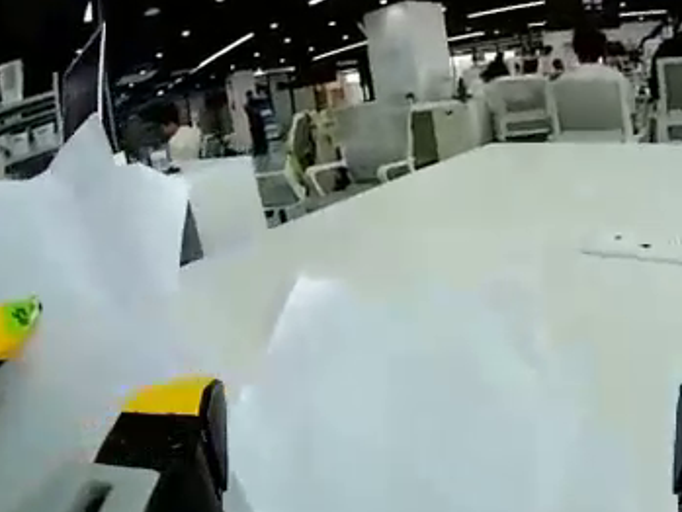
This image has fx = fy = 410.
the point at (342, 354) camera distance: 0.30 m
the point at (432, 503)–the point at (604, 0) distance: 3.12 m
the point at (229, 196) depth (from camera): 2.01 m
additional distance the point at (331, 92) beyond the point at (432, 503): 4.83 m
